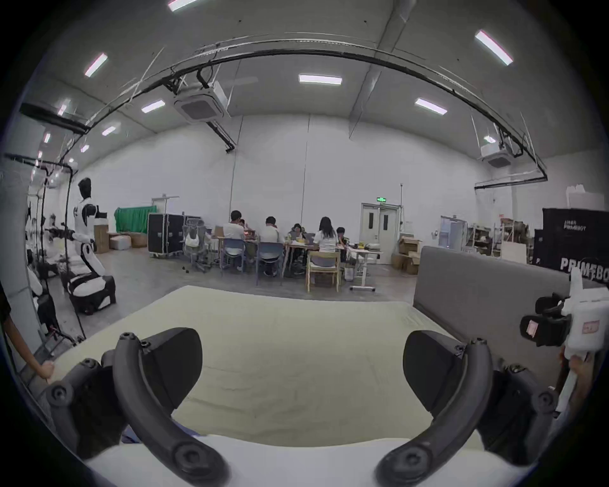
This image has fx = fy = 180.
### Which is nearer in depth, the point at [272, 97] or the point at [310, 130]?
The point at [272, 97].

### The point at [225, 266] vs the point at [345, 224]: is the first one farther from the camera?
No.

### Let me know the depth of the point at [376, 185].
6.06 metres.

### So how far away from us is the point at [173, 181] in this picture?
5.95 metres.

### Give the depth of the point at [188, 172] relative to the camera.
5.93 metres.

